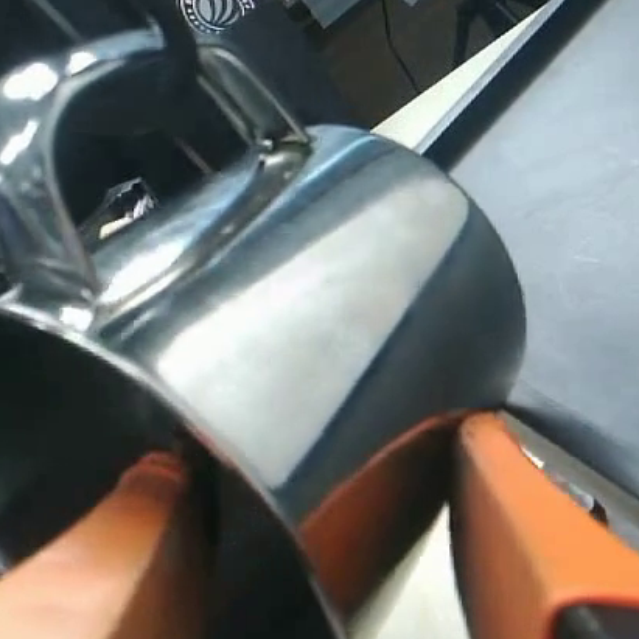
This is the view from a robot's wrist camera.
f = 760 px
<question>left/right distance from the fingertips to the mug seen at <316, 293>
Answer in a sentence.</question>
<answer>To line the gripper up with the mug seen at <316, 293>, it needs to move 3 mm left.</answer>
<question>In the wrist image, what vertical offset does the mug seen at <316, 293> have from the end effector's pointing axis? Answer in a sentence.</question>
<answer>On the wrist cam picture, the mug seen at <316, 293> is away from where the fingers aim, vertically, by 34 mm up.</answer>
